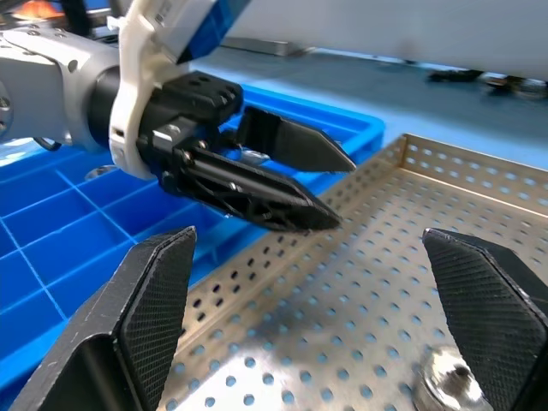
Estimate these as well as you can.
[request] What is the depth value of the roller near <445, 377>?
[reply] Approximately 6.4 inches.
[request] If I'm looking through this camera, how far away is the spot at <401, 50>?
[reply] About 25.4 inches from the camera.
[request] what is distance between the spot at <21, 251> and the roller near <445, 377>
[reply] The distance is about 10.4 inches.
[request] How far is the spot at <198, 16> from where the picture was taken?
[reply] Looks like 5.6 inches.
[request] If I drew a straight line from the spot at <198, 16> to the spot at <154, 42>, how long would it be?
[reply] Around 0.9 inches, point to point.
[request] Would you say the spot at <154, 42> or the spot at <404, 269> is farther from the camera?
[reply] It would be the spot at <404, 269>.
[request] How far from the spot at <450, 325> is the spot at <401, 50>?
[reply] Just about 27.0 inches.
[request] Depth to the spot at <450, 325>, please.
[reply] It's roughly 3.4 inches from the lens.
